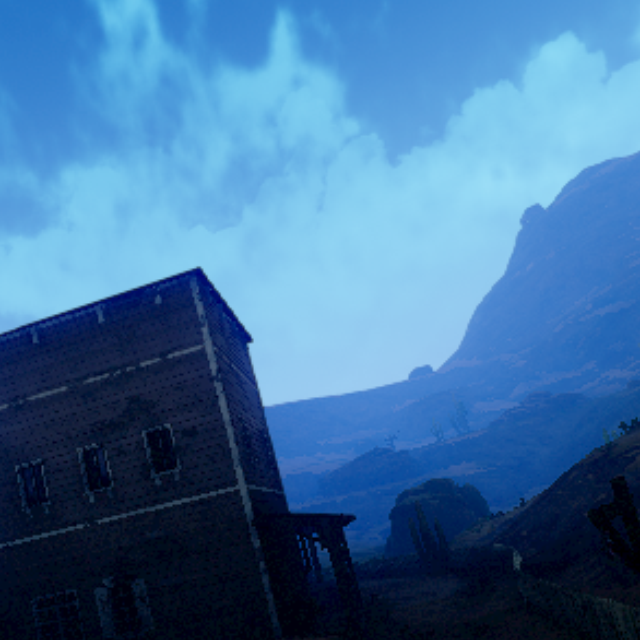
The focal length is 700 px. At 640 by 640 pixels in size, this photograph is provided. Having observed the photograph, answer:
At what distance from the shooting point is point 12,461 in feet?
61.3

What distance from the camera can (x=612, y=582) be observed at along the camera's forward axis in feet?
60.8

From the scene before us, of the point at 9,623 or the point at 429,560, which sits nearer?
the point at 9,623

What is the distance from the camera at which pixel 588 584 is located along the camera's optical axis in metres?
19.5

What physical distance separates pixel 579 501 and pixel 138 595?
63.9 ft

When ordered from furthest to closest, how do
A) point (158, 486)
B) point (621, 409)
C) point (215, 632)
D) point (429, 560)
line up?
point (621, 409) > point (429, 560) > point (158, 486) > point (215, 632)

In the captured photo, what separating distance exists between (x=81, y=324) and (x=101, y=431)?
10.6 feet

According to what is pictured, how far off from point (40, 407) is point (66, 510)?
10.2 feet

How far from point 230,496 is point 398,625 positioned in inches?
295

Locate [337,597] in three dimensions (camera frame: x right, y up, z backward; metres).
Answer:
(0.70, -11.92, -29.26)

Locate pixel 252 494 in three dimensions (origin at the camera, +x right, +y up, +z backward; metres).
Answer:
(-1.89, -4.84, -18.80)

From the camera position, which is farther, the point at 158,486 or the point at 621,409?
the point at 621,409

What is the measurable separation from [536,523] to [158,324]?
19.6m

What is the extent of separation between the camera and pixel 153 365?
752 inches

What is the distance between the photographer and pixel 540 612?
1788 centimetres

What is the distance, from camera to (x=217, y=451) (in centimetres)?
1833

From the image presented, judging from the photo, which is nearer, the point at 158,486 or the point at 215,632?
the point at 215,632

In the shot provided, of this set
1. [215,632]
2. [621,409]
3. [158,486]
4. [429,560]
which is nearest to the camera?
[215,632]

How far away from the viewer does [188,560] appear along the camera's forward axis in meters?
17.6

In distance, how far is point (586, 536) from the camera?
27651 mm

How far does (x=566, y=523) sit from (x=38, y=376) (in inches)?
839

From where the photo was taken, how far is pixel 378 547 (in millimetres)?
66403

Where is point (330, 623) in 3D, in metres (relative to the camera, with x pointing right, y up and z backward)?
(0.28, -8.12, -18.10)
